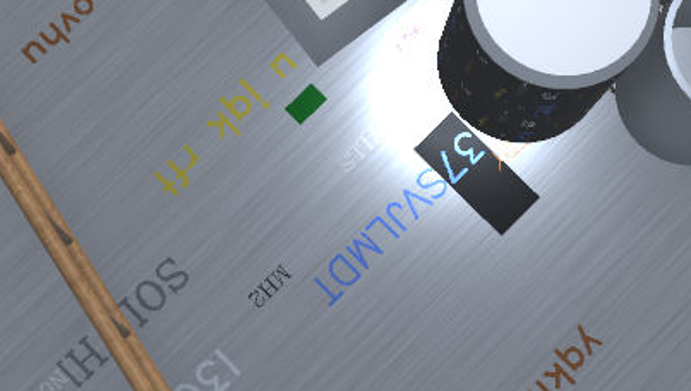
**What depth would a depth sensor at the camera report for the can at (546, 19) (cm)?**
approx. 56.2 cm

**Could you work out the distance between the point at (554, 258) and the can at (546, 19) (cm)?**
approx. 13.5 cm

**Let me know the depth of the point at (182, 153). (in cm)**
approx. 66.1 cm

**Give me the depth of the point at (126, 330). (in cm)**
approx. 62.2 cm

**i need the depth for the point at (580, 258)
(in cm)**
approx. 66.0 cm

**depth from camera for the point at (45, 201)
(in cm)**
approx. 64.8 cm

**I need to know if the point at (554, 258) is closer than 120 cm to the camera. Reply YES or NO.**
YES

